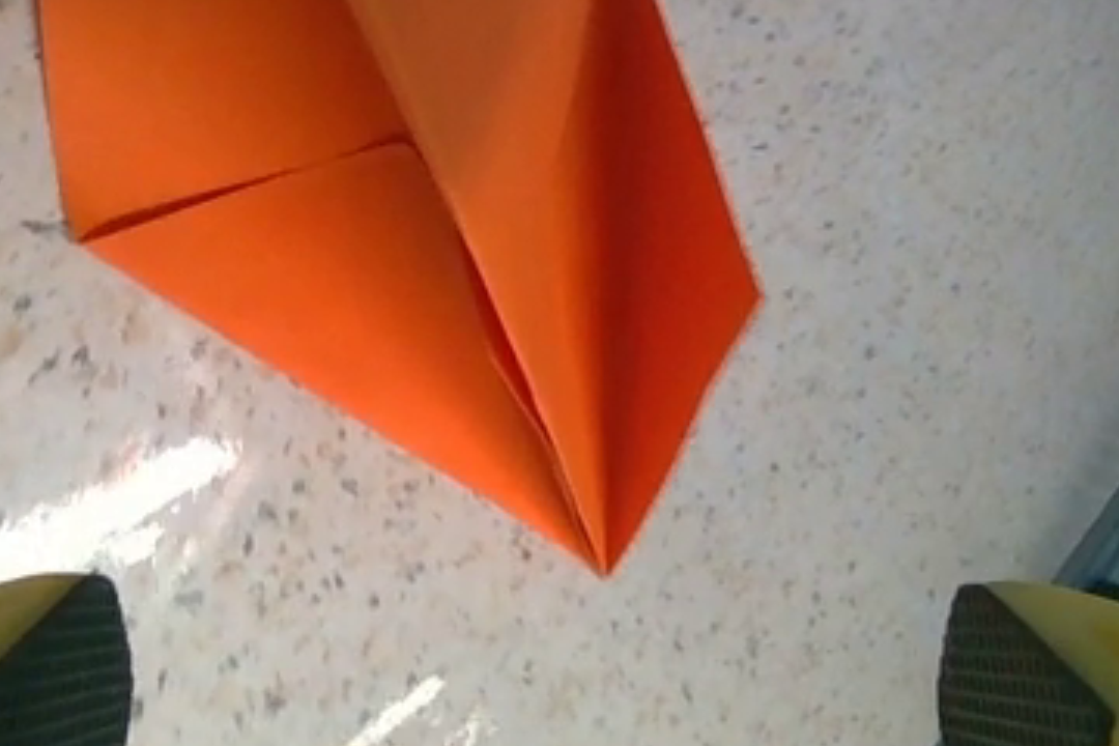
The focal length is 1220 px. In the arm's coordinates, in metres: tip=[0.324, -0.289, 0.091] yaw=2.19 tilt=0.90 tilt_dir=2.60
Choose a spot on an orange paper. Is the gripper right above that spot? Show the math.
Orange paper: pixel (340, 197)
Where the gripper would land: (46, 416)
Gap right in the picture ~ 0.044 m
Gap up in the picture ~ 0.022 m
Picture right, in the arm's axes = (cos(yaw), sin(yaw)) = (cos(2.19), sin(2.19)) = (-0.580, 0.814)
Picture up, in the arm's axes = (-sin(yaw), cos(yaw)) = (-0.814, -0.580)
Move = gap right * picture right + gap up * picture up = 0.044 * (-0.580, 0.814) + 0.022 * (-0.814, -0.580) = (-0.043, 0.023) m
Target = tip + move = (0.324, -0.289) + (-0.043, 0.023) = (0.281, -0.266) m
Distance to move = sqrt((-0.043)**2 + 0.023**2) = 0.049 m
Lined up (within 0.02 m)? 0.049 >= 0.02, so no
